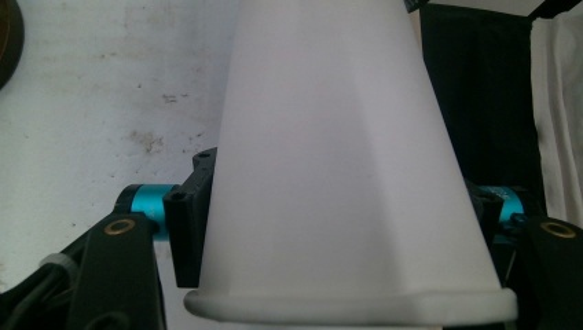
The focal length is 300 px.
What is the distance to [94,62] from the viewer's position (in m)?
0.190

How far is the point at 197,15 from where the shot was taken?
0.199 m

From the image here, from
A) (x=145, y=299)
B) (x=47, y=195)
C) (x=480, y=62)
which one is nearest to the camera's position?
(x=145, y=299)

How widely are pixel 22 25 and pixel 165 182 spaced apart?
0.445ft

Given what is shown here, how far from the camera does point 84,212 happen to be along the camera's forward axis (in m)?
0.180

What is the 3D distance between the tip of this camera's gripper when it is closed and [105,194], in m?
0.142

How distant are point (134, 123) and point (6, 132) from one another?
0.249 feet

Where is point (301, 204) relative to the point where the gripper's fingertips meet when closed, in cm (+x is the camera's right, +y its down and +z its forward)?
(-0.7, 0.2, -4.3)

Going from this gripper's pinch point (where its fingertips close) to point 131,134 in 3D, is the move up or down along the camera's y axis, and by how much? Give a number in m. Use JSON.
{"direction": "up", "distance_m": 0.027}

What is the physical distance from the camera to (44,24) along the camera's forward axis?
19.1 centimetres

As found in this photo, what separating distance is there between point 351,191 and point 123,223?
5.6cm

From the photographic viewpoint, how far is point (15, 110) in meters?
0.184

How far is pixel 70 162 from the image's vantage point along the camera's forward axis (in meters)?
0.183

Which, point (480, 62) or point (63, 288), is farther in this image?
point (480, 62)

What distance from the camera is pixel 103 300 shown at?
5.3 centimetres

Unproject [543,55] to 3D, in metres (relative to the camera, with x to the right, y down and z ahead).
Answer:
(0.277, -0.121, 0.326)

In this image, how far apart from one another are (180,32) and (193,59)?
2.1 cm

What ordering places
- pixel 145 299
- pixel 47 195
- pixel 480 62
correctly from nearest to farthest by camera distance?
pixel 145 299, pixel 47 195, pixel 480 62

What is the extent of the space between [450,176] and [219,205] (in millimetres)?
57

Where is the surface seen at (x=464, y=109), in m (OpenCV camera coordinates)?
(0.183, -0.059, 0.315)

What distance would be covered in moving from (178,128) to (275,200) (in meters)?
0.141

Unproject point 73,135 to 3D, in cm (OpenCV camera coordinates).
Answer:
(-13.6, -1.9, 18.5)

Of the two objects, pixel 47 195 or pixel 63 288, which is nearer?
pixel 63 288

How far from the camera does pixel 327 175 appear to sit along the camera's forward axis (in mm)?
72

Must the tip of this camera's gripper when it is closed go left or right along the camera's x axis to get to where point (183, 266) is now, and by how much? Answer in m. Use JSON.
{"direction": "left", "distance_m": 0.039}

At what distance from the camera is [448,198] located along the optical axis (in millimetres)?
70
